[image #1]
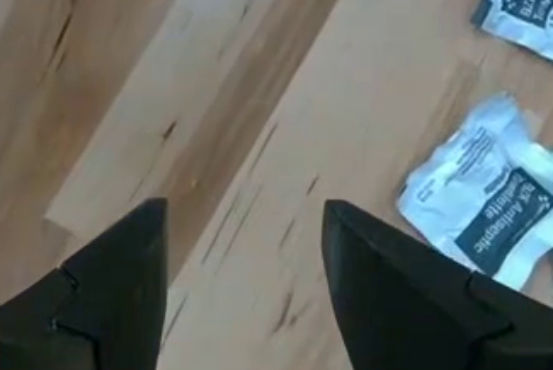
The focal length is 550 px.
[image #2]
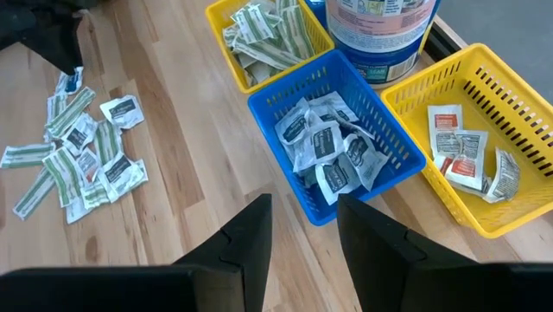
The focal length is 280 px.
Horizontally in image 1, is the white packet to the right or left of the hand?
right

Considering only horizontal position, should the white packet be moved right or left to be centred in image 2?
left

